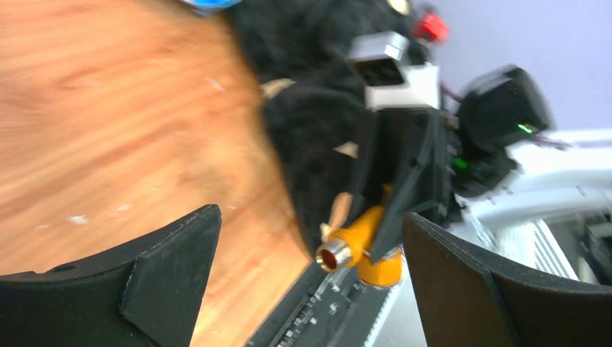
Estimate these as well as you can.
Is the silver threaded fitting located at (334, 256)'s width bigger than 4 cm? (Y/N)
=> N.
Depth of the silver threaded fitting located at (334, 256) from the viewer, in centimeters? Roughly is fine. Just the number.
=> 21
